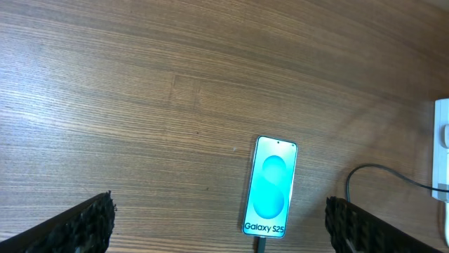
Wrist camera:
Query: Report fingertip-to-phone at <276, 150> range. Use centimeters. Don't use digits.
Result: Twenty-seven centimetres.
